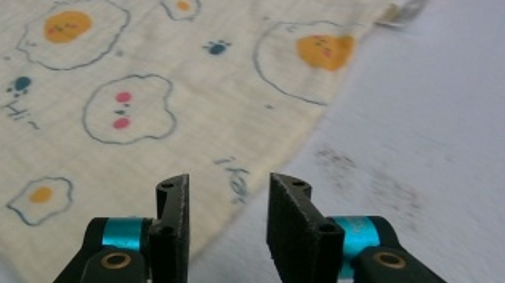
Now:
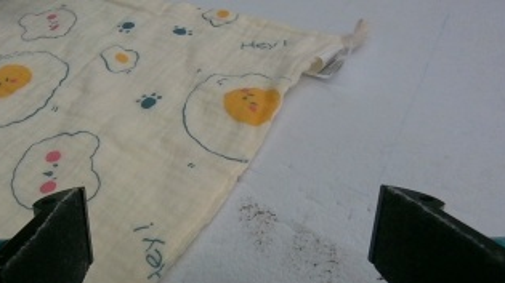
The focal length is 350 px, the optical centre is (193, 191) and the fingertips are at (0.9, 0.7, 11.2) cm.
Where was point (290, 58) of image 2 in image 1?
[361, 6]
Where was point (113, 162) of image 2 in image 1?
[186, 103]
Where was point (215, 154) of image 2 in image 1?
[293, 96]
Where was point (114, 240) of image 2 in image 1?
[196, 170]
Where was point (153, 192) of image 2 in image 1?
[231, 130]
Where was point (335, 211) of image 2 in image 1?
[413, 160]
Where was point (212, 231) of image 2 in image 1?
[290, 172]
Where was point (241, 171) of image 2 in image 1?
[319, 115]
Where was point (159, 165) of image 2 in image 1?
[235, 106]
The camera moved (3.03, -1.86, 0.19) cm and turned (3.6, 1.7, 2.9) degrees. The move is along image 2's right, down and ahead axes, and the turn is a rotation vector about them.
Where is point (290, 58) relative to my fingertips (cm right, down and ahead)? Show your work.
In image 1: (361, 6)
Lens distortion: small
Corrected for the turn = (361, 6) rotated by (-3.6, -1.7, -2.9) degrees = (335, 28)
Disparity in x = 335 - 290 = 45 px
Pixels from centre = 335 - 193 = 142 px
Depth = (focal length * move right - pixels from centre * move ahead) / disparity = (350 * 3.03 - 142 * 0.19) / 45 = (1060.5 - 26.98) / 45 = 1033.52 / 45 = 23.0 cm
Right of the camera = (x - centre x) * depth / focal length = (290 - 193) * 23.0 / 350 = 6.4 cm
Down from the camera = (y - centre y) * depth / focal length = (58 - 191) * 23.0 / 350 = -8.7 cm
Offset = (right, down, depth) - fingertips = (6.4, -8.7, 23.0) - (0.9, 0.7, 11.2) = (5.5, -9.4, 11.8) cm
Would closing now pinch that exact spot? no
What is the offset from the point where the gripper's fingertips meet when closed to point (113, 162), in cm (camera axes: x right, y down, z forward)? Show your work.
In image 1: (186, 103)
Lens distortion: small
Corrected for the turn = (186, 103) rotated by (-3.6, -1.7, -2.9) degrees = (172, 127)
Disparity in x = 172 - 113 = 59 px
Pixels from centre = 172 - 193 = -21 px
Depth = (focal length * move right - pixels from centre * move ahead) / disparity = (350 * 3.03 - (-21) * 0.19) / 59 = (1060.5 - (-3.99)) / 59 = 1064.49 / 59 = 18.0 cm
Right of the camera = (x - centre x) * depth / focal length = (113 - 193) * 18.0 / 350 = -4.1 cm
Down from the camera = (y - centre y) * depth / focal length = (162 - 191) * 18.0 / 350 = -1.5 cm
Offset = (right, down, depth) - fingertips = (-4.1, -1.5, 18.0) - (0.9, 0.7, 11.2) = (-5.0, -2.2, 6.8) cm
Would closing now pinch that exact spot? no
